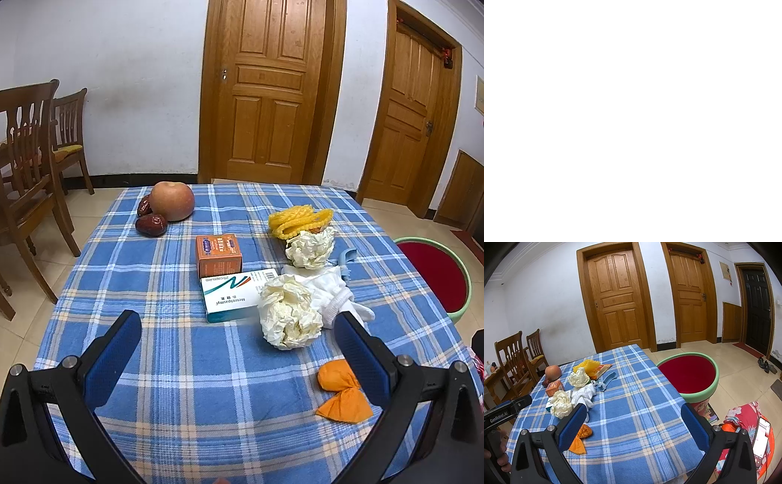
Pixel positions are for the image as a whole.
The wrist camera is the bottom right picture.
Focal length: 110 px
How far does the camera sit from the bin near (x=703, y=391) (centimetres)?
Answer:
27.0cm
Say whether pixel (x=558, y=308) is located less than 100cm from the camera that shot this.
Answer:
nope
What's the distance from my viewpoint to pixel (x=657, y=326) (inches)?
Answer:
65.4in
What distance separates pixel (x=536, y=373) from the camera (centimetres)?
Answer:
118.1cm
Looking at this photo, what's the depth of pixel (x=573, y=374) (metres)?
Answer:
0.265m
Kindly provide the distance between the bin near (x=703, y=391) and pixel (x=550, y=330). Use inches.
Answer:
83.5in
